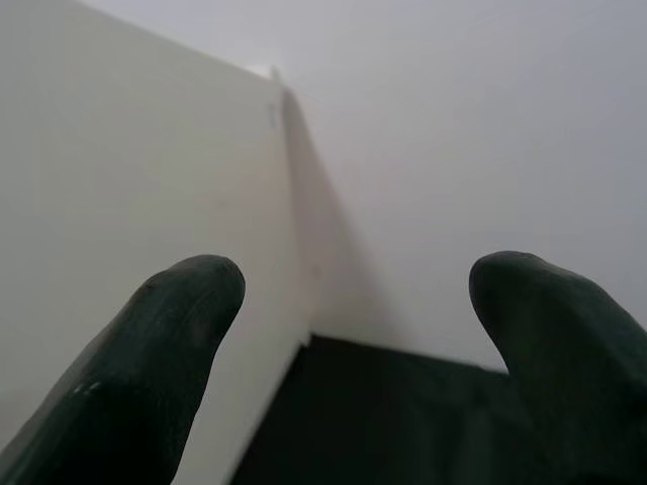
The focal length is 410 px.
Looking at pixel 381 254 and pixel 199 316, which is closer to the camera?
pixel 199 316

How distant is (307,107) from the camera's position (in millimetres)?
470

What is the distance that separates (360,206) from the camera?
1.690 feet

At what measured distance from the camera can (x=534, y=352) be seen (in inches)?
3.03

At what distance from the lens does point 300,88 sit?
46.4 centimetres

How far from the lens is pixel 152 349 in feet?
0.208

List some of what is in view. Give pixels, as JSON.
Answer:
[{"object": "white panel", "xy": [152, 152]}]

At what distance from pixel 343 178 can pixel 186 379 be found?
0.444m

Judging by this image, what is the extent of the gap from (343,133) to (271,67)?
0.109 m

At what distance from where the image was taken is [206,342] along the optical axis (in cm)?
8.0

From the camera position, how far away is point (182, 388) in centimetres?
6.8

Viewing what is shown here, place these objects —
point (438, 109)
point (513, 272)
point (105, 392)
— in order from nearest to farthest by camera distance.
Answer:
point (105, 392)
point (513, 272)
point (438, 109)

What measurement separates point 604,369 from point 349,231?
475mm

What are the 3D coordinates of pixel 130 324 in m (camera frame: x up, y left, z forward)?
(-0.015, 0.031, 0.066)

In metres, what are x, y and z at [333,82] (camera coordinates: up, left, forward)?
(0.170, -0.012, 0.453)

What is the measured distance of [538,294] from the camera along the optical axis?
0.078 metres

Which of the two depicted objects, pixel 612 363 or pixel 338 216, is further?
pixel 338 216
